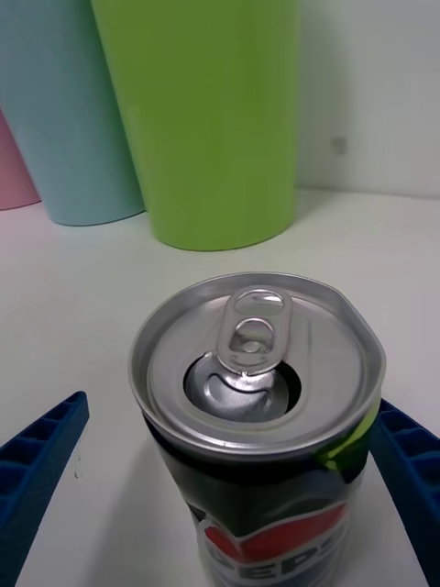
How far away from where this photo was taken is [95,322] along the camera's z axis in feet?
0.83

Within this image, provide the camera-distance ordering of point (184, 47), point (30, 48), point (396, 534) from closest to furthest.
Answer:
point (396, 534), point (184, 47), point (30, 48)

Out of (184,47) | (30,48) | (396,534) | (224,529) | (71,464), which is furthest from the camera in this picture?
(30,48)

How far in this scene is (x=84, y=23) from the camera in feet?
0.98

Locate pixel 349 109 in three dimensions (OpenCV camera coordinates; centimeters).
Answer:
(13.1, -18.3, 35.0)

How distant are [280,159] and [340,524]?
0.876 feet

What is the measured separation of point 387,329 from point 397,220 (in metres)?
0.16

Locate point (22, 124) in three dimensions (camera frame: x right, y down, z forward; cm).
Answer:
(-18.8, -16.7, 34.6)

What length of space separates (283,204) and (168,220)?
0.10 metres

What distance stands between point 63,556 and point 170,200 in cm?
24.6

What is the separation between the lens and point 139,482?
15.6 cm

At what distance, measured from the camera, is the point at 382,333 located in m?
0.21

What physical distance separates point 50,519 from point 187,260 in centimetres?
21.0

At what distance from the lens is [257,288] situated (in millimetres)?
90

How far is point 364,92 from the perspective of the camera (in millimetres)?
336

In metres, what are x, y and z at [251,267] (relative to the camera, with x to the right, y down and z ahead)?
(0.028, -0.023, 0.290)

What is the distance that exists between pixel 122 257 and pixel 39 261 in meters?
0.08

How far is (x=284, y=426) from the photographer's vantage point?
6.1 centimetres

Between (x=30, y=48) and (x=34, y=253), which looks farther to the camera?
(x=34, y=253)

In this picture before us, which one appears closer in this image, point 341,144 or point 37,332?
point 37,332

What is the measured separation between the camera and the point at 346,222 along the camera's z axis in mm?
336

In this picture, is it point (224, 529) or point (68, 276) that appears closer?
point (224, 529)

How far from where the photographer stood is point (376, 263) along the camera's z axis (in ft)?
0.90
